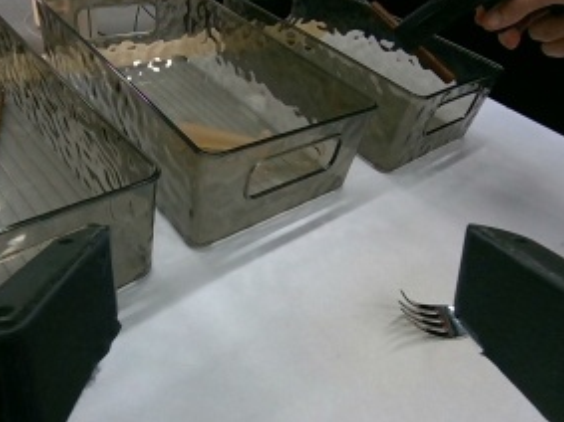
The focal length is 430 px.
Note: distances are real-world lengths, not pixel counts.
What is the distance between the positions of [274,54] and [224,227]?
0.587 ft

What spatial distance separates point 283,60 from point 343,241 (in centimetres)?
16.6

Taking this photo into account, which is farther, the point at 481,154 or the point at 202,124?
the point at 481,154

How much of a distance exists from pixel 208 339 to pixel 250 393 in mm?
37

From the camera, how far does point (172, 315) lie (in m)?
0.24

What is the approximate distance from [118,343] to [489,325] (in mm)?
187

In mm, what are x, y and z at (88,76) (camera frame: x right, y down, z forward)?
(-144, -100, 314)

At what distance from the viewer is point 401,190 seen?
0.38m

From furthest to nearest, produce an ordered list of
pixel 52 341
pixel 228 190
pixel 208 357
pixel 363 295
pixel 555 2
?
pixel 555 2 → pixel 363 295 → pixel 228 190 → pixel 208 357 → pixel 52 341

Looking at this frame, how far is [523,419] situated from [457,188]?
213 millimetres

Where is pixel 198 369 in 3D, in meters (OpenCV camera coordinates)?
(-0.043, 0.082, 0.219)

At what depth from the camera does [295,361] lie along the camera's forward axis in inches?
9.25

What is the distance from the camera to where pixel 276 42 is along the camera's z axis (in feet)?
1.22

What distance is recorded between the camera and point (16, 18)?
1.351 ft

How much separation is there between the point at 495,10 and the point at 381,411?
0.966 ft

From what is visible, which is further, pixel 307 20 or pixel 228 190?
pixel 307 20

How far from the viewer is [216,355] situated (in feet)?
0.74

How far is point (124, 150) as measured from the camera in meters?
0.23

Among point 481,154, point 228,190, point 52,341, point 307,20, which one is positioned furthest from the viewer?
point 307,20

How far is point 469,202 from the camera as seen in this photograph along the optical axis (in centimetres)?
39.0

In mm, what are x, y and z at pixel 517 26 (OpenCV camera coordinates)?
(182, -144, 349)

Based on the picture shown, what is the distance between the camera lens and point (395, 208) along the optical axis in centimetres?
36.0

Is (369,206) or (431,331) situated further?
(369,206)
